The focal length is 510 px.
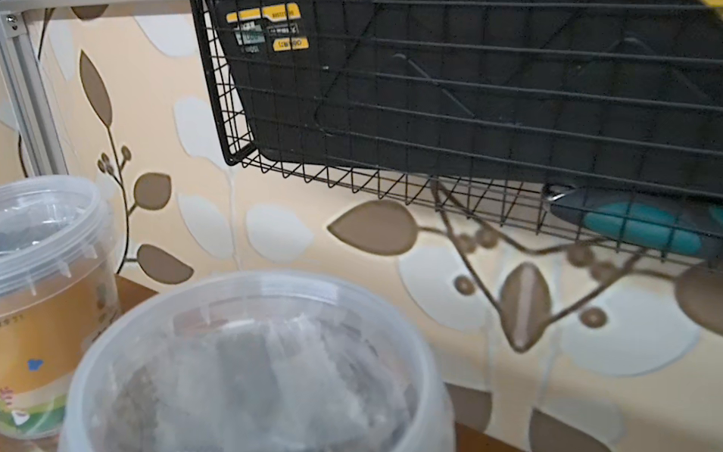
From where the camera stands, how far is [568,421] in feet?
1.452

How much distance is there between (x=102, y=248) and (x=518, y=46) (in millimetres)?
148

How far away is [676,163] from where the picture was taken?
182 mm

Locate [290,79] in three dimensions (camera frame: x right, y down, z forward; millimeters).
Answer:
(-32, -61, 223)

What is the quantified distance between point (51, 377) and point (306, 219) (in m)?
0.338

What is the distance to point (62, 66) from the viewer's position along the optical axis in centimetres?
54.9

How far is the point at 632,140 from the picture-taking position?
18.0 cm

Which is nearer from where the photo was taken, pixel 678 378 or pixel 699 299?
pixel 699 299

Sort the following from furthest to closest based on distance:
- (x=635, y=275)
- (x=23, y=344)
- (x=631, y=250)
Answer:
(x=635, y=275)
(x=631, y=250)
(x=23, y=344)

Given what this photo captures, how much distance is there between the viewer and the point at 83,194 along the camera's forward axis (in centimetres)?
16.5

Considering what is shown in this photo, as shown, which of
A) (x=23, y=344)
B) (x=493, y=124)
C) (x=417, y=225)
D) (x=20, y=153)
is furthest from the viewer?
(x=20, y=153)

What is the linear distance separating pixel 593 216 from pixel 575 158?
0.022m

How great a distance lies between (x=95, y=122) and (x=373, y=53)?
19.22 inches

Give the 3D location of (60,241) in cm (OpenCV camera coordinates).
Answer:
(-9.1, 0.4, 13.9)

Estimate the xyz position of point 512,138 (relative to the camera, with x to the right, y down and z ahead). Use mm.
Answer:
(52, -29, 197)

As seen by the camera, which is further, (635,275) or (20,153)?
(20,153)

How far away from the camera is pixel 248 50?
0.728ft

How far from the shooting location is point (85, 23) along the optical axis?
506mm

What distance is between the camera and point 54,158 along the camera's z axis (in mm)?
613

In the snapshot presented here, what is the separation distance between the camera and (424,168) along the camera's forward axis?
0.223 m

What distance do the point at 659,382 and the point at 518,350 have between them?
0.289 ft

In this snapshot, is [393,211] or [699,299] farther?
[393,211]

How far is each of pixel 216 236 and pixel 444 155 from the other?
0.384m
